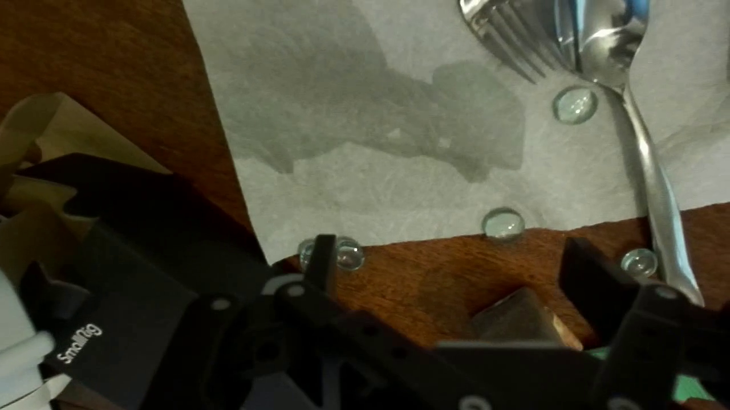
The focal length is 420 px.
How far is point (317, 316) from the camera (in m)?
0.102
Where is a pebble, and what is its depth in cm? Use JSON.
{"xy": [575, 107], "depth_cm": 20.3}
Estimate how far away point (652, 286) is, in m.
0.119
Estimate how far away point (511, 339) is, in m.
0.225
